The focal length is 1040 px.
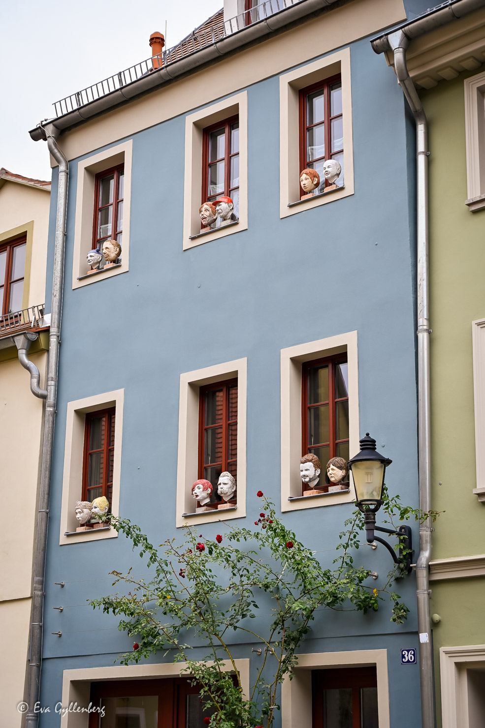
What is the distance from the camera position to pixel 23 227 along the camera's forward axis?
1588cm

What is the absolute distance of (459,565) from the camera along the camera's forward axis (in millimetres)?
9477

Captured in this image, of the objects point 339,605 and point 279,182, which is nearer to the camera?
point 339,605

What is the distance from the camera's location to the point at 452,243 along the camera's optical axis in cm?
1055

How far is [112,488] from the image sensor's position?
43.4 feet

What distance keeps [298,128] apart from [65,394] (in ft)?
15.2

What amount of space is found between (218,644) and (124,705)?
1.96 metres

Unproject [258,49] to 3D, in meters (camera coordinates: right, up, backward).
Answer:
(0.20, 3.88, -12.88)

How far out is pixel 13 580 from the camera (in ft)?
44.2

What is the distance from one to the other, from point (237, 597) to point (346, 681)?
1429 millimetres

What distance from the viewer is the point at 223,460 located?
12039mm

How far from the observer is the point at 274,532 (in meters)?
10.2

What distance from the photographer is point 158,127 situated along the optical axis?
1395cm

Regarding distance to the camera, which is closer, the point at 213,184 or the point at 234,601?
the point at 234,601

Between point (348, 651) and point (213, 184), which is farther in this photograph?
point (213, 184)

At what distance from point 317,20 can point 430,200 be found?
2916 millimetres

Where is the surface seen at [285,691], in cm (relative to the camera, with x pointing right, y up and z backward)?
(43, -330, -1053)

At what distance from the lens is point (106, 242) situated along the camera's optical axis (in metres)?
14.0

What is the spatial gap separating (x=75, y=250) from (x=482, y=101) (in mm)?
6101

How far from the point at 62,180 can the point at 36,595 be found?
5.75m

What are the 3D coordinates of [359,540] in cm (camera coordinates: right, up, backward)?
(115, -175, -1033)
